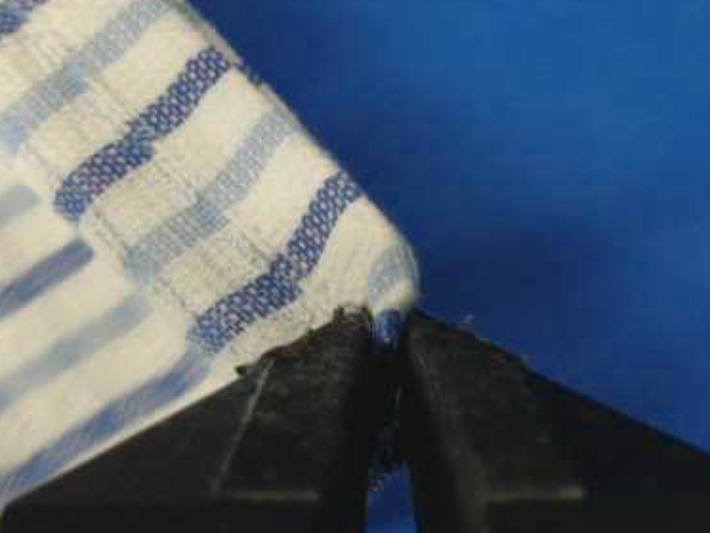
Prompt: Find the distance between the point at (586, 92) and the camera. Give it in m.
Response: 0.212 metres

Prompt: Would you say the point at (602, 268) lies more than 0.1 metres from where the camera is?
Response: yes

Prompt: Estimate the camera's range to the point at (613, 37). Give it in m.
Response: 0.214 metres

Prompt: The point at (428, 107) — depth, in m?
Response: 0.212 metres

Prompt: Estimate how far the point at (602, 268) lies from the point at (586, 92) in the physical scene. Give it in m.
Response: 0.031 metres

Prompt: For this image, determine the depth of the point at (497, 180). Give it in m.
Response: 0.209 metres

